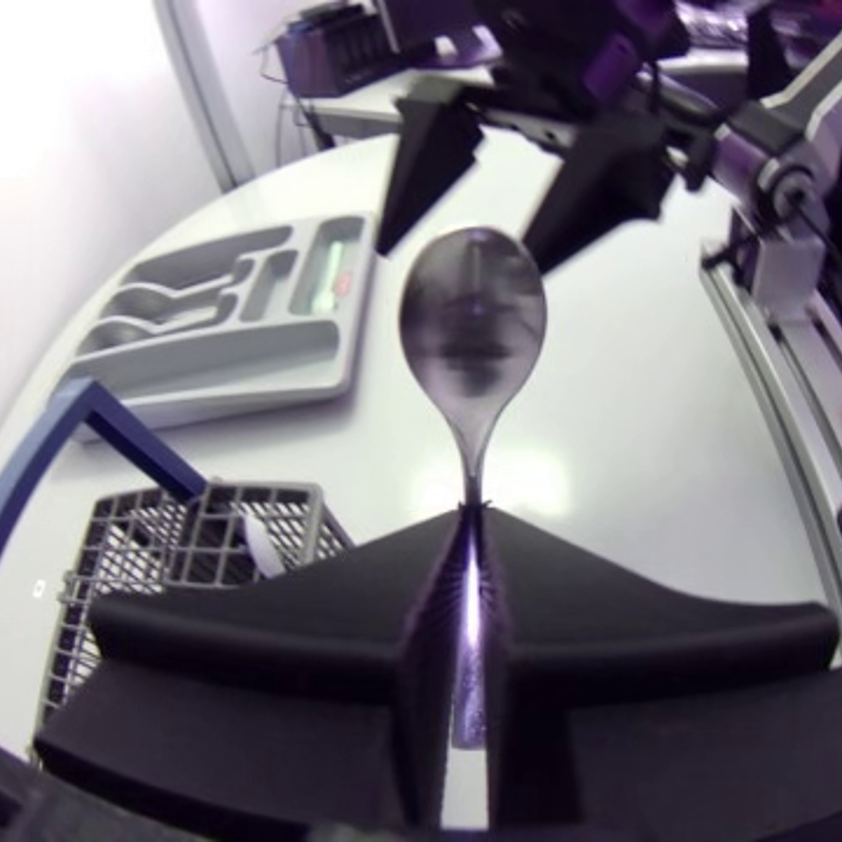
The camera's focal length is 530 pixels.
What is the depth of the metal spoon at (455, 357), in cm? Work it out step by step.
Actual span ≈ 2.5 cm
Endpoints: (400, 336), (522, 383)
Apparent span = √((522 − 400)² + (383 − 336)²) = 131 px
Depth = focal length × actual span ÷ apparent span = 530 × 2.5 ÷ 131 = 10.1 cm
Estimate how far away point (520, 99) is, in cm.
21.9
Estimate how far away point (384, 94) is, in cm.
110.9
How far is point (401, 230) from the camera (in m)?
0.24
